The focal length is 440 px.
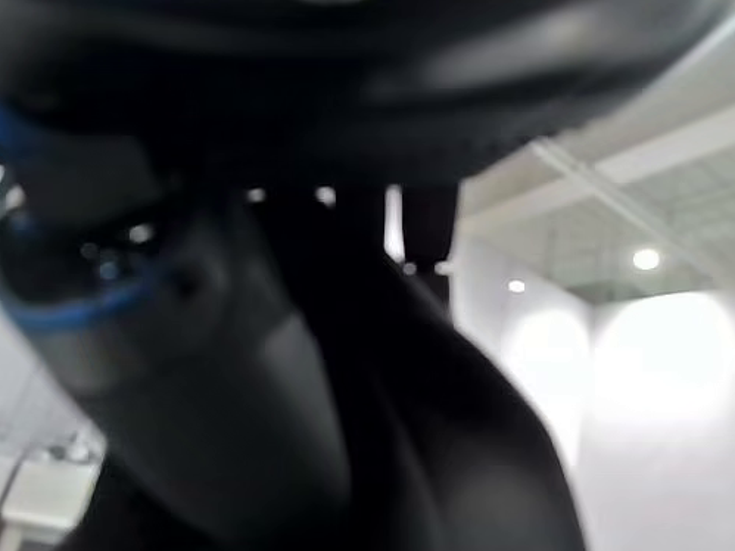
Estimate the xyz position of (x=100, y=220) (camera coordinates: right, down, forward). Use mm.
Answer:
(-35, -7, 57)

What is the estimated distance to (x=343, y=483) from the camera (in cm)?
7.6

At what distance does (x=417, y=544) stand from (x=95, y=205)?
6.9 cm

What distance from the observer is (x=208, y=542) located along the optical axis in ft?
0.248

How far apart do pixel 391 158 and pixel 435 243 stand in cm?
7.2

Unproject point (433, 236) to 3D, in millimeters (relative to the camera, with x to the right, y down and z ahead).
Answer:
(20, -12, 134)

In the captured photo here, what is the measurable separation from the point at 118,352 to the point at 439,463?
0.055m

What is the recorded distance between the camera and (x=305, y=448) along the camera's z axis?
0.070 m

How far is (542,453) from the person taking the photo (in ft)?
0.280

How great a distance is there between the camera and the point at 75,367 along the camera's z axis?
57 millimetres

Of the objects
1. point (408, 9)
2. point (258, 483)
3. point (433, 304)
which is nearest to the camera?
point (408, 9)

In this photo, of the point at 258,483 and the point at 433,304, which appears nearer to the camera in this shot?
the point at 258,483

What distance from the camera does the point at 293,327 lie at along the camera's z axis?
2.68 inches

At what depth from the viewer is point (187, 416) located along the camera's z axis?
0.201ft

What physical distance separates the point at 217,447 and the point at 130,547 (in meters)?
0.032

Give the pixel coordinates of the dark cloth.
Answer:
[449, 491]

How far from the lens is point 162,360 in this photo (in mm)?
57

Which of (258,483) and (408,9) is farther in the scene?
(258,483)
